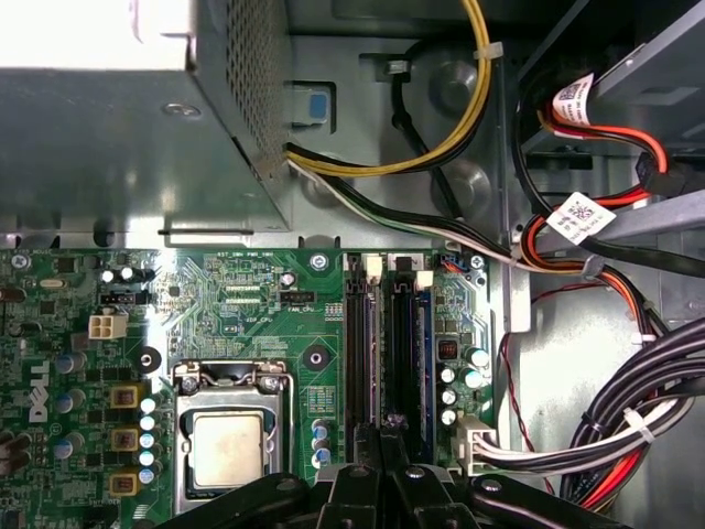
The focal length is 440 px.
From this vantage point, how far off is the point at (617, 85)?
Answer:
That's 5.6 inches.
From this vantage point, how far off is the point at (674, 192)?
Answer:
That's 5.1 inches.
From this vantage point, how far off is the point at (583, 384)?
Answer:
That's 8.6 inches.
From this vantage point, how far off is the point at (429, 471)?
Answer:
That's 4.2 inches.
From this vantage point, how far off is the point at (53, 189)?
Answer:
That's 4.9 inches.
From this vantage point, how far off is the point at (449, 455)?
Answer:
That's 7.4 inches.
